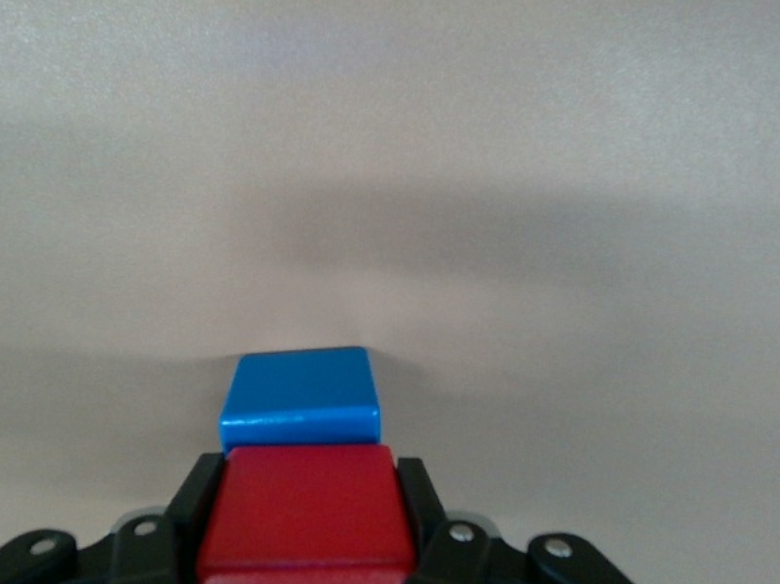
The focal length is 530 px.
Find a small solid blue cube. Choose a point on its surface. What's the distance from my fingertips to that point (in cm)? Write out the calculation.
Where the fingertips would meet: pixel (316, 484), depth ≈ 16.4 cm
Small solid blue cube: pixel (291, 396), depth ≈ 16.7 cm
Forward = object depth − fingertip depth = 16.7 − 16.4 = 0.3 cm
Right of the fingertips ≈ -0.8 cm
Down from the fingertips ≈ -2.7 cm
Straight-line distance = √(forward² + right² + down²) = √(0.3² + (-0.8)² + (-2.7)²) = 2.8 cm
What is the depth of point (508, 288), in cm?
19.8
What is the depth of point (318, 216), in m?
0.186
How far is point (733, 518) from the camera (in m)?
0.236
